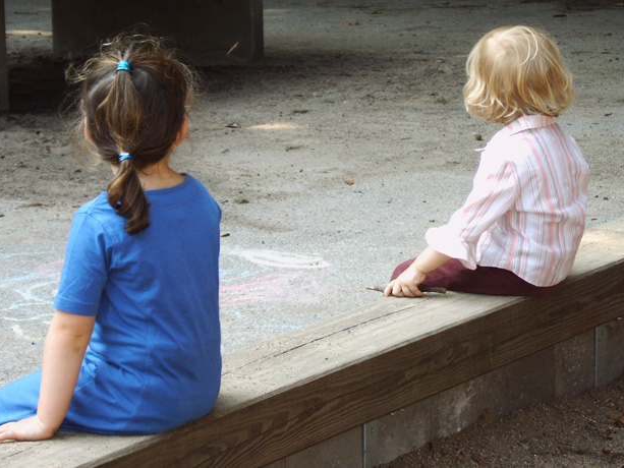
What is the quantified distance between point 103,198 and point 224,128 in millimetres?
12709

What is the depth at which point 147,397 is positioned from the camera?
378cm

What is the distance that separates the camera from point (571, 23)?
29.8 meters

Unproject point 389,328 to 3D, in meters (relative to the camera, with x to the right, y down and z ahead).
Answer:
(0.21, 0.26, 5.03)

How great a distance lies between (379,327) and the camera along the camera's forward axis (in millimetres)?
5056

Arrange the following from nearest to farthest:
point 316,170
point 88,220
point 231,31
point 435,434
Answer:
point 88,220
point 435,434
point 316,170
point 231,31

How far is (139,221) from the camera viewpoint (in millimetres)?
3605

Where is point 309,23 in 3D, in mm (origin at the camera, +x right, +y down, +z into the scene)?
(-35, -3650, 31926)

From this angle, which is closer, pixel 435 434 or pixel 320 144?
pixel 435 434

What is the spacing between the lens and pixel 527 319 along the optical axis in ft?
18.0

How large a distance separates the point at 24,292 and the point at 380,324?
3.83 meters

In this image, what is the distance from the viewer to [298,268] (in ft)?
30.1

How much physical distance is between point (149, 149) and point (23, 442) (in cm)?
65

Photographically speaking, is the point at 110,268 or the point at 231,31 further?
the point at 231,31

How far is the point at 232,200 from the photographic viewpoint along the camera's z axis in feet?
39.1

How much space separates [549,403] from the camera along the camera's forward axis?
6032 millimetres

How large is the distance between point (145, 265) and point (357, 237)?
21.3 ft

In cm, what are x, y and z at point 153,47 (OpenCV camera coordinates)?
(-34, -40, 392)

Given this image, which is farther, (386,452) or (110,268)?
(386,452)

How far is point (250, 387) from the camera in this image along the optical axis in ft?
14.2

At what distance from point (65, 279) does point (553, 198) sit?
1.90 metres

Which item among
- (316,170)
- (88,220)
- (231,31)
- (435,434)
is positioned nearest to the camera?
(88,220)

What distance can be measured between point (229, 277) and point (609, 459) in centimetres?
380
